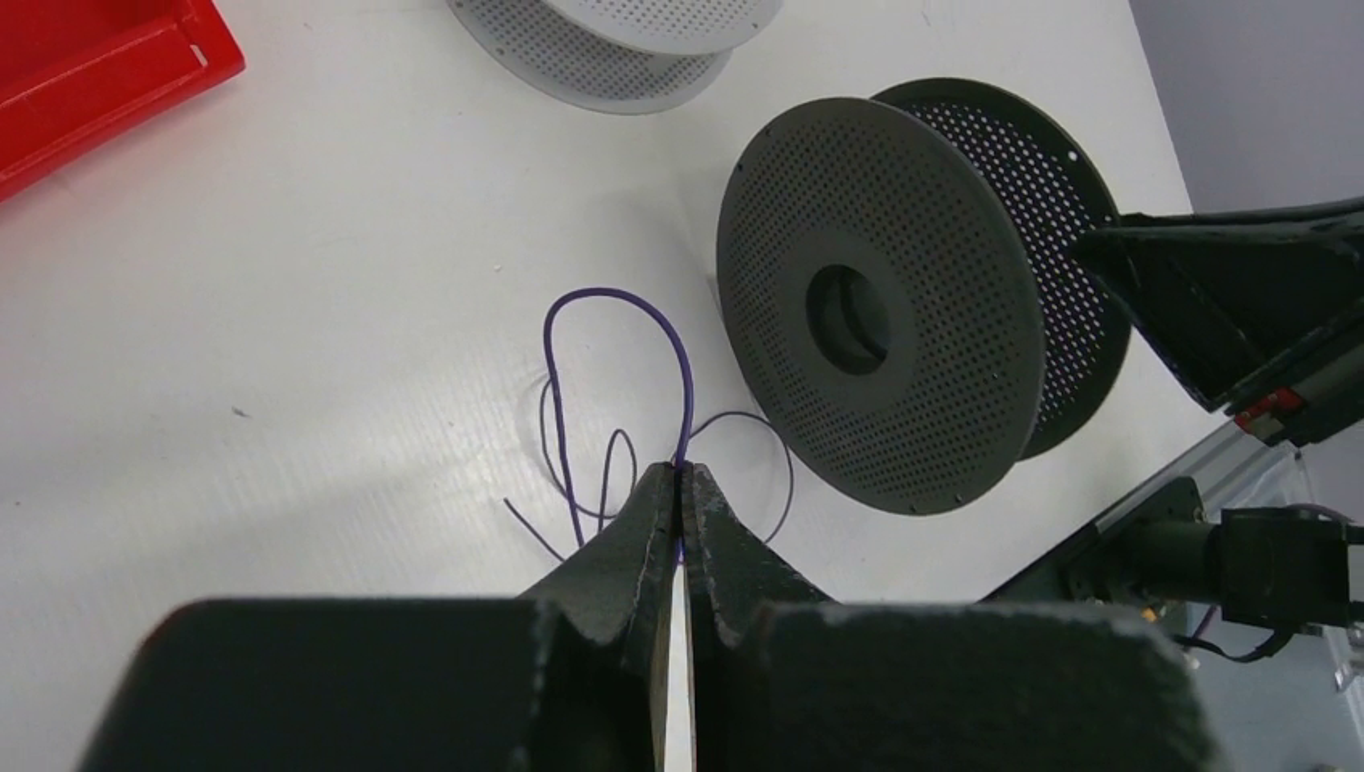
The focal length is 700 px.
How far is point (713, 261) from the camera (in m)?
0.42
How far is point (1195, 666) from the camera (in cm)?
60.3
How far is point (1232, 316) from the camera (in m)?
0.23
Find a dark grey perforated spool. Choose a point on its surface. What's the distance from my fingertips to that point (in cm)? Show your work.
Where the fingertips would meet: at (685, 480), depth ≈ 14.9 cm
Dark grey perforated spool: at (896, 402), depth ≈ 30.9 cm
Ahead = object depth - fingertip depth = 30.9 - 14.9 = 16.0 cm
Right of the fingertips ≈ 9.2 cm
Down from the fingertips ≈ -1.4 cm
Distance = √(ahead² + right² + down²) = √(16.0² + 9.2² + (-1.4)²) = 18.5 cm
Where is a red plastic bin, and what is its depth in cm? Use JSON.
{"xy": [106, 60], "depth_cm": 25.8}
